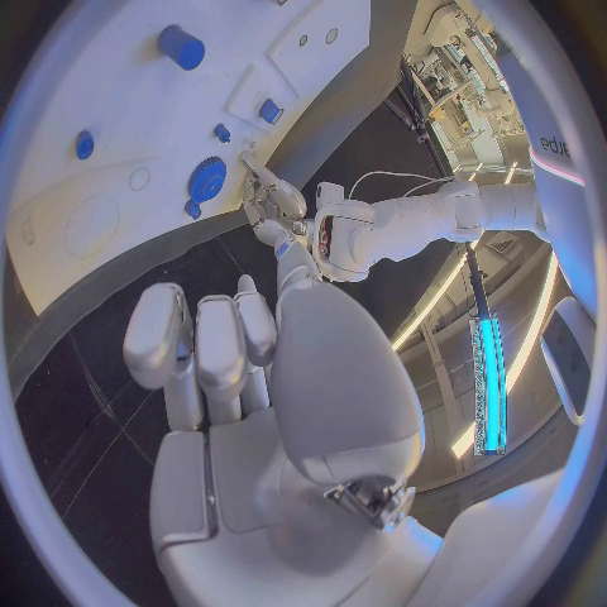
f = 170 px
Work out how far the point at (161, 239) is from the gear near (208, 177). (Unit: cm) 11.2 cm
